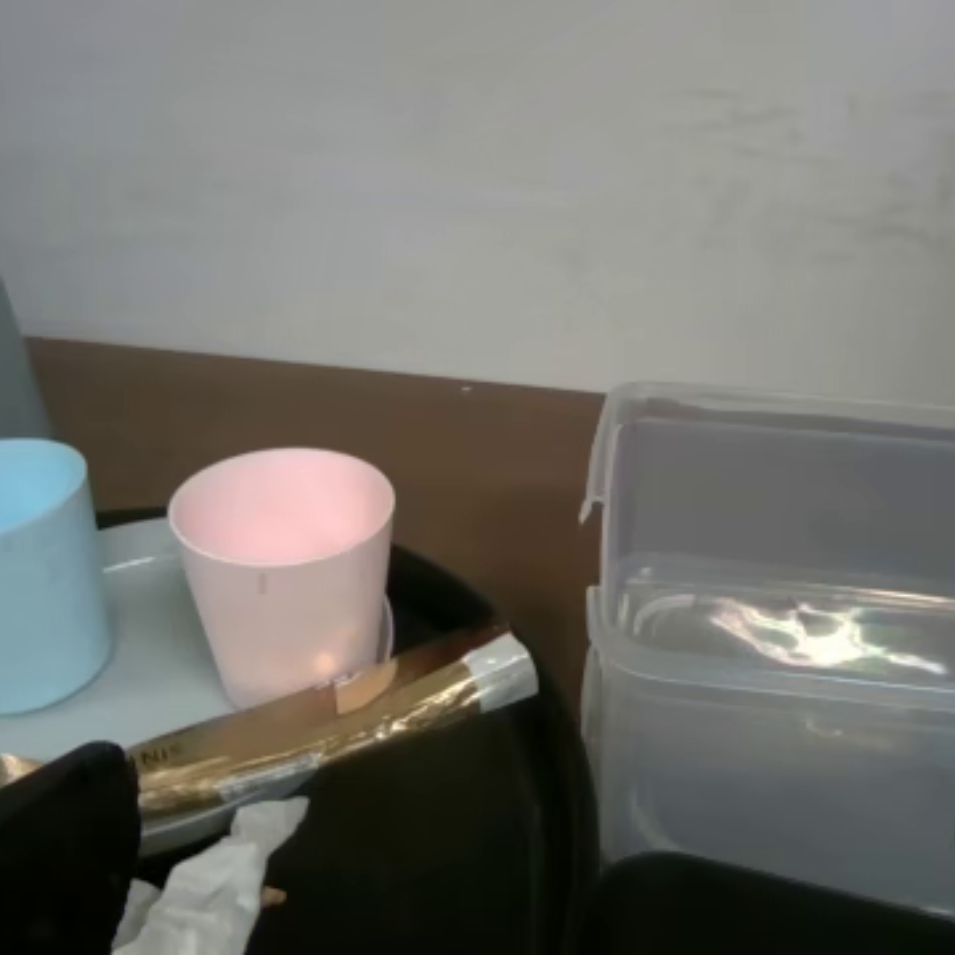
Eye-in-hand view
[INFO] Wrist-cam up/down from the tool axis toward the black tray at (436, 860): down
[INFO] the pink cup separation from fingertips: 0.26 m
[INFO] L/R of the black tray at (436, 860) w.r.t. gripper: left
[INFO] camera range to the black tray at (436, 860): 0.28 m
